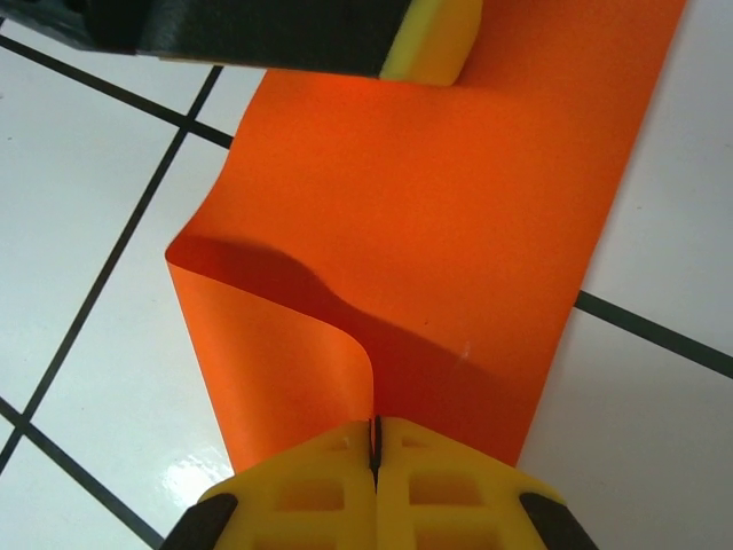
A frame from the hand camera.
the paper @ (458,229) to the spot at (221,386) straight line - 6.9 cm.
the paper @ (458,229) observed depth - 10.7 cm.
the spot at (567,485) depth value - 9.2 cm.
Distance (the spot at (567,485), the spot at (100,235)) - 14.0 cm.
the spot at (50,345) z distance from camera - 13.3 cm.
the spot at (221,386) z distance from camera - 11.2 cm.
